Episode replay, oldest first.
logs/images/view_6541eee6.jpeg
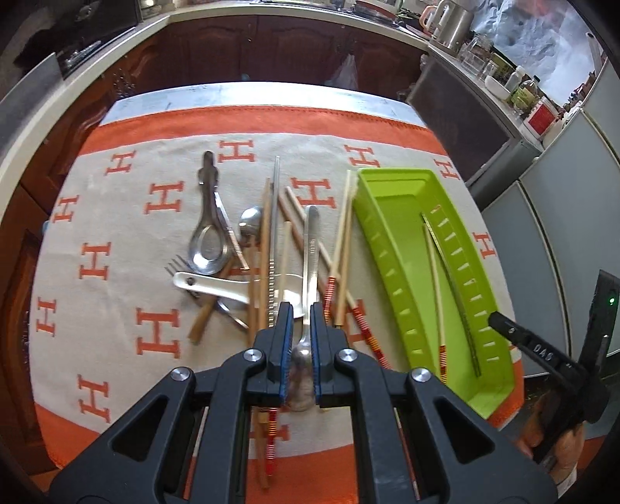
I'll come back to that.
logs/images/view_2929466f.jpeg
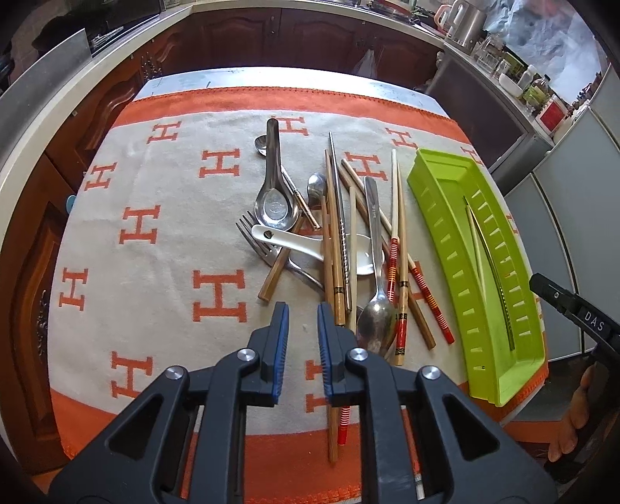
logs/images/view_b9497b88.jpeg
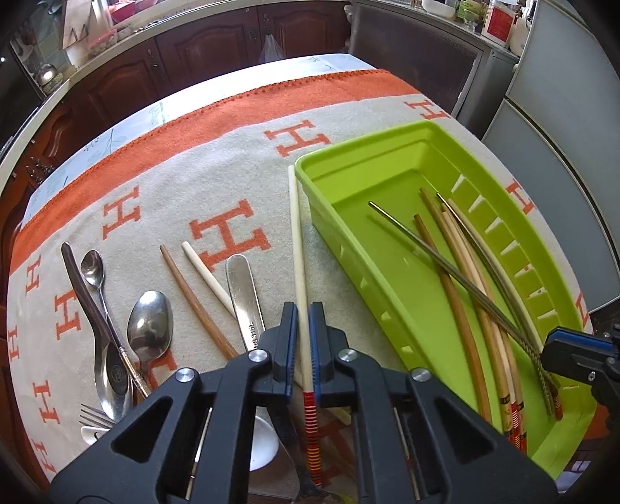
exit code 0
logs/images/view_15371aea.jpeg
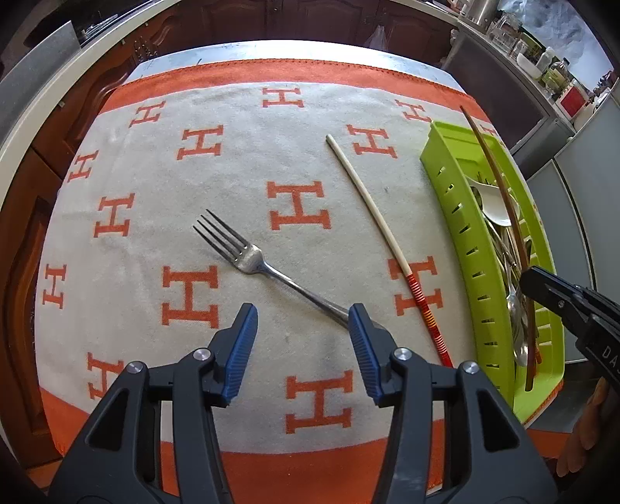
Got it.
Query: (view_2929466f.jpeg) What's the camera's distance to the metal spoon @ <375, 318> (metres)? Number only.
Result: 0.183
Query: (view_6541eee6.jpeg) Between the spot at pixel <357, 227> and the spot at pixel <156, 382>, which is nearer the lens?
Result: spot at pixel <156, 382>
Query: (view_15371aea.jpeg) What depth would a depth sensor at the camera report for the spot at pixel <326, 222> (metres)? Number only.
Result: 0.184
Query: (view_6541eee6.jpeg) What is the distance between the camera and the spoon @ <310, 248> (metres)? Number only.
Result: 0.237
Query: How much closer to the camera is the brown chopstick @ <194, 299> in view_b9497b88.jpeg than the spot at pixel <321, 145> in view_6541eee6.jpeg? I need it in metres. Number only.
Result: 0.183
